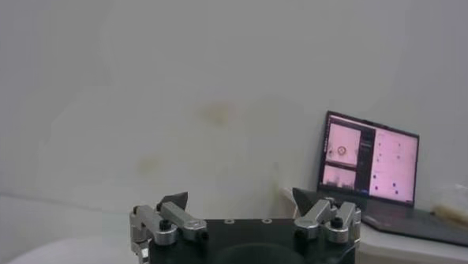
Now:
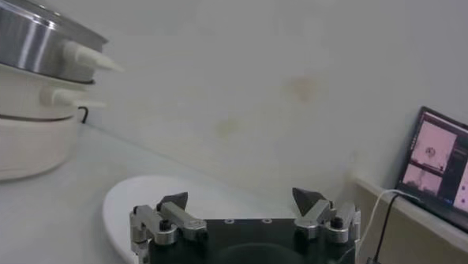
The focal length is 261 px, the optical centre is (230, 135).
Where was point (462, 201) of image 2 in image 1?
[376, 188]
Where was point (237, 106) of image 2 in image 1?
[154, 142]
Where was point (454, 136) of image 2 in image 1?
[359, 132]
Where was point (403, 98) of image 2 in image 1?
[310, 106]
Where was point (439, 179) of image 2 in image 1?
[354, 173]
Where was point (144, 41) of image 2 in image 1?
[43, 94]
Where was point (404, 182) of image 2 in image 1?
[324, 183]
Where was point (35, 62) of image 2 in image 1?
out of view
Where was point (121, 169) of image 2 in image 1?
[24, 240]
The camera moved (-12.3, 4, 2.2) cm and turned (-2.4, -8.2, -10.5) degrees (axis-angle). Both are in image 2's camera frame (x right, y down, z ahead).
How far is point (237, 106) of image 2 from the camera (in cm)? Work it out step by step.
Same point in image 1: (154, 142)
Lens distortion: small
Corrected for the turn = (154, 142) rotated by (2.4, 8.2, 10.5) degrees = (194, 121)
Shift in x = 194 - 237 = -43 px
Pixels from centre = 194 - 230 = -36 px
Depth = (focal length × move right - pixels from centre × move ahead) / shift = (261 × (-12.3) - (-36) × 2.2) / (-43) = (-3210.3 - (-79.2)) / (-43) = -3131.1 / (-43) = 72.8 cm
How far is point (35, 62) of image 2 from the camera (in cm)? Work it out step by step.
Same point in image 1: out of view, so can't triangulate
Estimated depth ≈ 29.3 cm
